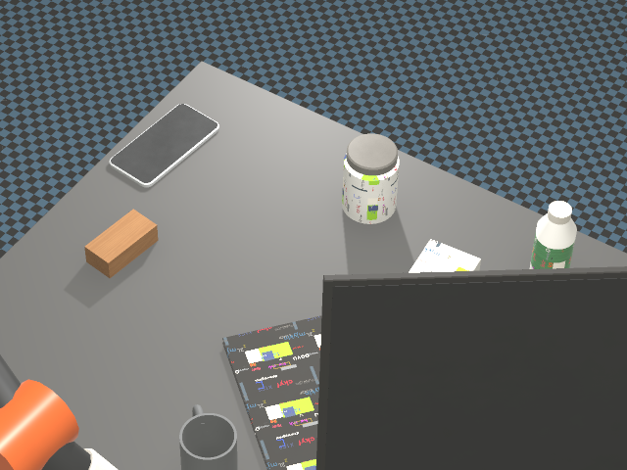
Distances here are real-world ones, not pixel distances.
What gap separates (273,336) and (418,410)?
419 mm

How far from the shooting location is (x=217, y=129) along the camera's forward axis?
98.35 inches

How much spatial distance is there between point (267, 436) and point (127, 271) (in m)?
0.33

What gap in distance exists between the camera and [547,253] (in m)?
2.28

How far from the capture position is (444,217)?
239.9 cm

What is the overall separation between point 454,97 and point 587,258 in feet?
4.35

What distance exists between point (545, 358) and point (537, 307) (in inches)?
3.28

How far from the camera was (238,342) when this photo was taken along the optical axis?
87.96 inches

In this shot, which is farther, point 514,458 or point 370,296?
point 514,458

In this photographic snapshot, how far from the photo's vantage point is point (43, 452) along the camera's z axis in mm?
1761

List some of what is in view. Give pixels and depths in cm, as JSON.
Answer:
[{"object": "bottle", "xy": [554, 238], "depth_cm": 225.9}, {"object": "mug", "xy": [208, 442], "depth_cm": 208.9}]

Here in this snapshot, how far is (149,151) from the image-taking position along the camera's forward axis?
8.076 ft

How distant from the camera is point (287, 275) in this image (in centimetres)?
232.3

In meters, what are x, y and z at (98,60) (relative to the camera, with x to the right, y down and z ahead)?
(-0.449, -0.365, 3.695)

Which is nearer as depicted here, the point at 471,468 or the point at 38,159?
the point at 471,468

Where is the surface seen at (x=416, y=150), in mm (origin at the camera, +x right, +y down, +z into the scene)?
(206, -169, 3535)

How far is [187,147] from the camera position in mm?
2468

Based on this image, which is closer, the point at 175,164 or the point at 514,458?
the point at 514,458
